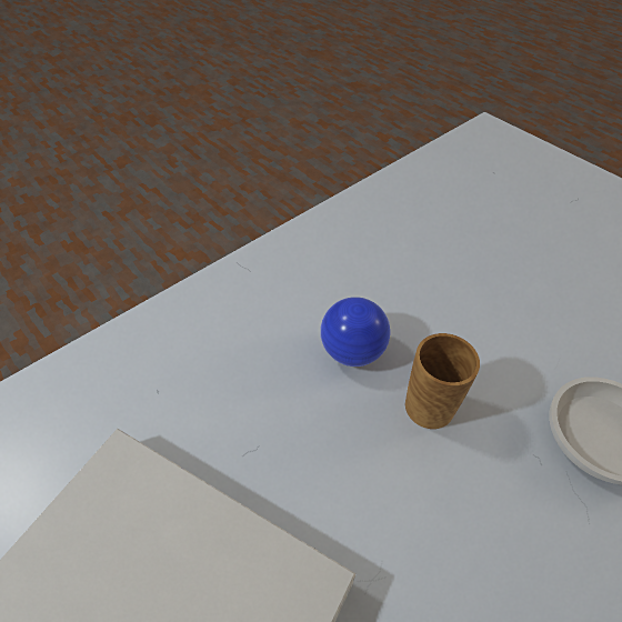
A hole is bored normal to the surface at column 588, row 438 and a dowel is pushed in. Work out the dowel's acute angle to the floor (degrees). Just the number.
90
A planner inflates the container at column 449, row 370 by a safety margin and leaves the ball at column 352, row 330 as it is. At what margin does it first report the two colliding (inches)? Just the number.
0.9
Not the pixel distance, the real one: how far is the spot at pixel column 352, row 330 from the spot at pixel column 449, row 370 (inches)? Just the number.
2.5
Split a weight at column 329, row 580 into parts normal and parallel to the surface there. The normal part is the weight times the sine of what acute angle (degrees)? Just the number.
90
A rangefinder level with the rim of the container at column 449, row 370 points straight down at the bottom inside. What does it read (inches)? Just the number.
2.0
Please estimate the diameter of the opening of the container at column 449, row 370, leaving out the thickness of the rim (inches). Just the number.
1.2
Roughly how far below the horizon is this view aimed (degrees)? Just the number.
50
